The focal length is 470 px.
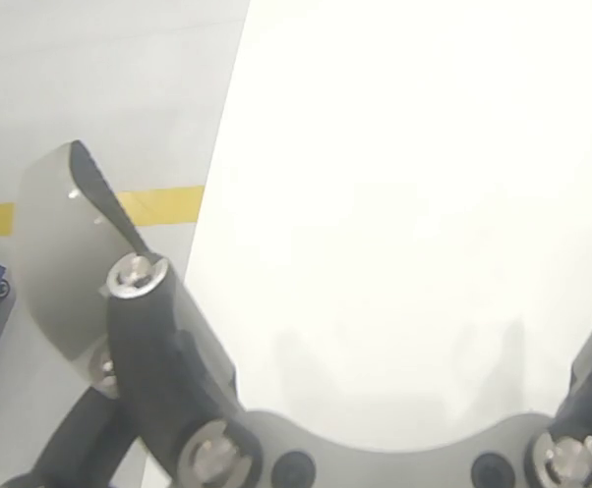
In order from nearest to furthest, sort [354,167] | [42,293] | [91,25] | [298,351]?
[42,293]
[298,351]
[354,167]
[91,25]

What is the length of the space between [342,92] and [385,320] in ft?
0.60

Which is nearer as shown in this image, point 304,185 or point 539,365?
point 539,365

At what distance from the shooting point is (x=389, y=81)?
0.35 m

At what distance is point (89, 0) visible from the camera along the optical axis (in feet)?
6.15

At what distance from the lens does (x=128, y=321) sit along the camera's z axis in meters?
0.08

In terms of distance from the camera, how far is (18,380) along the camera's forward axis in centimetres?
128.8

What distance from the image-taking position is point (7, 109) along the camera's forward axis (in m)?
1.73

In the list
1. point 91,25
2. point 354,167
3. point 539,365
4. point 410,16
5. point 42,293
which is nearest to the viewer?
point 42,293

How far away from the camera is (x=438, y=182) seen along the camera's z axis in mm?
305

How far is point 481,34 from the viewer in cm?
34.2

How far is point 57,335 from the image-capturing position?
0.09 m

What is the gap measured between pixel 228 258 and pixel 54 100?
1602mm

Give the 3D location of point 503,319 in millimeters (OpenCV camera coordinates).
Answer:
(115, 44, 258)

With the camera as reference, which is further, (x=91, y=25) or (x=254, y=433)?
(x=91, y=25)

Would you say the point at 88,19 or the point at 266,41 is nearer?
the point at 266,41

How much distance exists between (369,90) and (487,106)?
0.09 meters

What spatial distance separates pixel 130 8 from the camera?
1772 mm

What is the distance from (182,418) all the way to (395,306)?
8.65 inches

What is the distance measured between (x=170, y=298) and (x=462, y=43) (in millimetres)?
343

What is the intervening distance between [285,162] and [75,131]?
1415 mm

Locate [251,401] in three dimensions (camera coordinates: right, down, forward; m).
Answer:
(-0.023, 0.087, 0.293)

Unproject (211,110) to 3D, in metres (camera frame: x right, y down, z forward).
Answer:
(-0.250, -0.392, 1.417)
